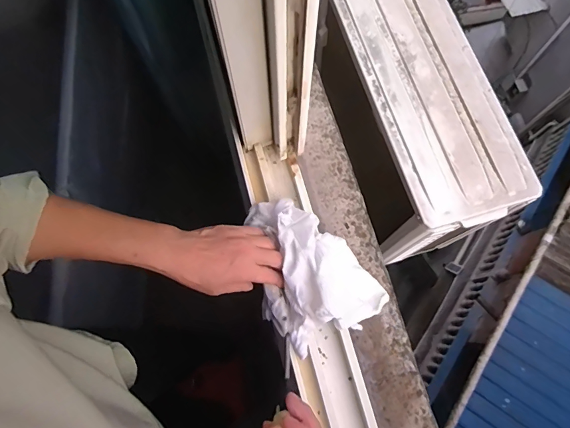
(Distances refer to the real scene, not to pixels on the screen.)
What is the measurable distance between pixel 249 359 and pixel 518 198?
943 millimetres

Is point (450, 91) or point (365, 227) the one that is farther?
point (450, 91)

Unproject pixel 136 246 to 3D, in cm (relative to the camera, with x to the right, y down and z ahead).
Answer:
(-15.2, 3.4, 38.8)

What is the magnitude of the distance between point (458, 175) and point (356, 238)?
1.149ft

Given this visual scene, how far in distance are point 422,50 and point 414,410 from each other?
73.2cm

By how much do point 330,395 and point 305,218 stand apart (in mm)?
222

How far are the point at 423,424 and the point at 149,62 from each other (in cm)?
124.5

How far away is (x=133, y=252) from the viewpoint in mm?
387

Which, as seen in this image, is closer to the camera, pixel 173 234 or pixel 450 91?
pixel 173 234

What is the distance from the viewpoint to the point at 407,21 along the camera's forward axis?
87.6 cm

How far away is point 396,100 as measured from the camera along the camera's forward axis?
82.5 centimetres

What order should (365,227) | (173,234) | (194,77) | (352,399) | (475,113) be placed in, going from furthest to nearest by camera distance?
(194,77) > (475,113) > (365,227) > (352,399) > (173,234)

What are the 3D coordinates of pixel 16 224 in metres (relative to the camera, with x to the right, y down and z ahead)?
(-0.235, 0.009, 0.333)

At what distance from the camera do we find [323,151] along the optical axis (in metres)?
0.584

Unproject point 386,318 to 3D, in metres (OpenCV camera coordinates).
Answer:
(0.139, 0.144, 0.521)

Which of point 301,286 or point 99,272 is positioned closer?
point 301,286

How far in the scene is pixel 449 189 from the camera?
0.759m

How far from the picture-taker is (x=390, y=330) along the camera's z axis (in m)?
0.517

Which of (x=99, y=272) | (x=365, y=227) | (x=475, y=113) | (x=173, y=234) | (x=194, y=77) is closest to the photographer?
(x=173, y=234)

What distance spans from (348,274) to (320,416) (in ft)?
0.578

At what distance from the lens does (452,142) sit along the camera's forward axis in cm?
78.6

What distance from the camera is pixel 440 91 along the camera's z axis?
822 mm

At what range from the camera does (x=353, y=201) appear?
1.870ft
